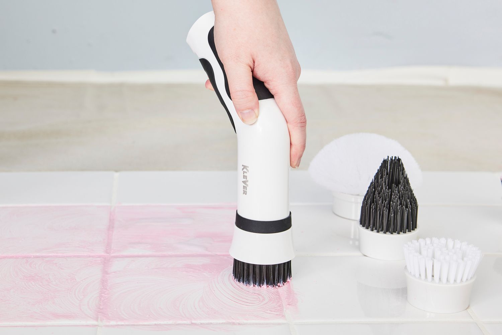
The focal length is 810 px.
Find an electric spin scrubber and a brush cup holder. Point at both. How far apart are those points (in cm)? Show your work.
Electric spin scrubber: pixel (255, 174), depth ≈ 72.8 cm
Brush cup holder: pixel (438, 294), depth ≈ 72.7 cm
Difference across the image ≈ 19.7 cm
Depth difference = 72.8 - 72.7 = 0.1 cm
Distance = √(difference across the image² + depth difference²) = √(19.7² + 0.1²) = 19.7 cm
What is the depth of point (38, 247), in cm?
86.1
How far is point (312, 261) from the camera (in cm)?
84.7
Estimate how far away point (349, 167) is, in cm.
93.2
